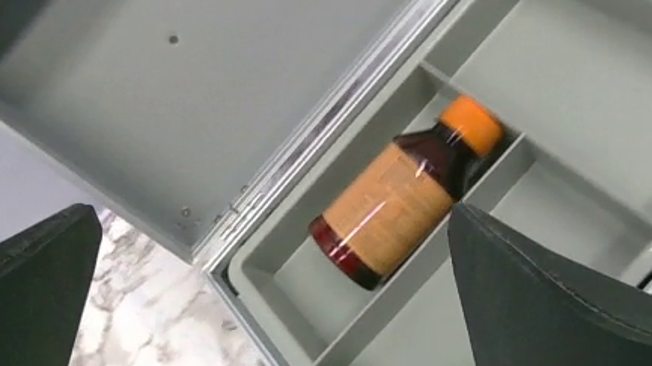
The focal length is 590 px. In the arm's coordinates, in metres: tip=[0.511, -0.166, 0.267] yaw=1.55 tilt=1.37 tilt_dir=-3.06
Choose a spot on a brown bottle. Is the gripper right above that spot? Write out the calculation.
Brown bottle: pixel (405, 193)
Spot straight below the gripper: (443, 325)
Error right in the picture ≈ 0.000 m
Error up in the picture ≈ 0.051 m
Picture right, in the arm's axes = (cos(yaw), sin(yaw)) = (cos(1.55), sin(1.55)) = (0.021, 1.000)
Picture up, in the arm's axes = (-sin(yaw), cos(yaw)) = (-1.000, 0.021)
Move = error right × picture right + error up × picture up = 0.000 × (0.021, 1.000) + 0.051 × (-1.000, 0.021) = (-0.051, 0.001) m
New position = tip + move = (0.511, -0.166) + (-0.051, 0.001) = (0.460, -0.165) m
Distance to move = √((-0.051)² + 0.001²) = 0.051 m
Lined up (within 0.02 m)? 0.051 ≥ 0.02, so no
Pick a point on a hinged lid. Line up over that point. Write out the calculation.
Hinged lid: pixel (220, 3)
Spot straight below the gripper: (443, 325)
Error right in the picture ≈ -0.077 m
Error up in the picture ≈ 0.157 m
Picture right, in the arm's axes = (cos(yaw), sin(yaw)) = (cos(1.55), sin(1.55)) = (0.021, 1.000)
Picture up, in the arm's axes = (-sin(yaw), cos(yaw)) = (-1.000, 0.021)
Move = error right × picture right + error up × picture up = -0.077 × (0.021, 1.000) + 0.157 × (-1.000, 0.021) = (-0.159, -0.074) m
New position = tip + move = (0.511, -0.166) + (-0.159, -0.074) = (0.352, -0.240) m
Distance to move = √((-0.159)² + (-0.074)²) = 0.175 m
Already lined up (within 0.02 m)? 0.175 ≥ 0.02, so no
